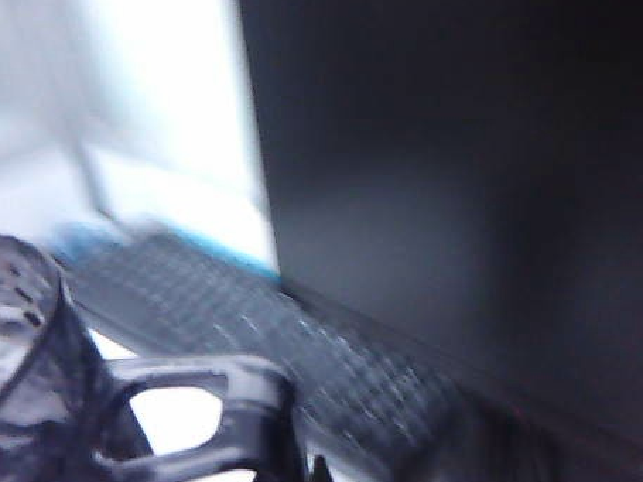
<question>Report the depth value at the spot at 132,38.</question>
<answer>About 627 mm</answer>
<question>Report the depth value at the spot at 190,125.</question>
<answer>About 622 mm</answer>
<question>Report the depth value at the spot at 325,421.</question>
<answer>About 411 mm</answer>
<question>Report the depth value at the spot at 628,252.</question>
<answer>About 234 mm</answer>
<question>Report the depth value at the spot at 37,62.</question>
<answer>About 714 mm</answer>
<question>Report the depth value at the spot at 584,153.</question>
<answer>About 230 mm</answer>
